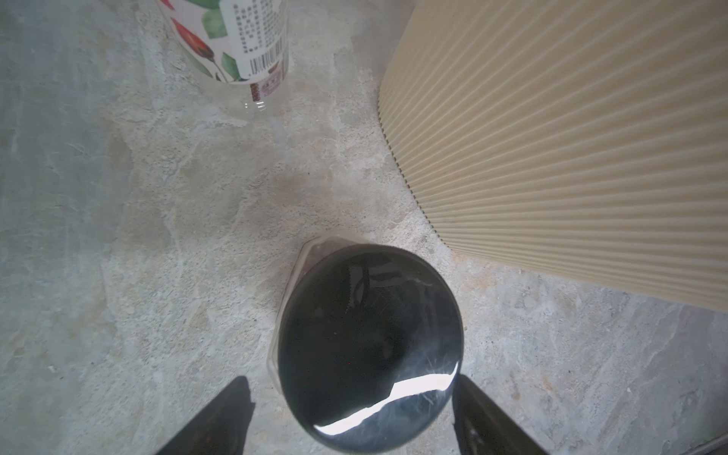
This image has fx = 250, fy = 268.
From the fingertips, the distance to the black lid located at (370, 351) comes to 12 millimeters.
